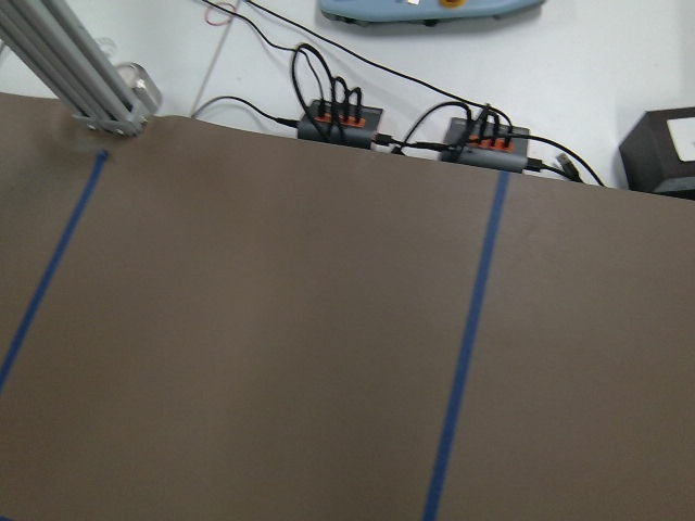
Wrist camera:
Q1. The point at <285, 32> — depth?
A1. 67.7 centimetres

Q2. Figure out whether the point at <510, 83> or the point at <328, 497> is nearer the camera.
A2. the point at <328, 497>

Q3. depth from camera for the point at <677, 344>
A3. 40.9 centimetres

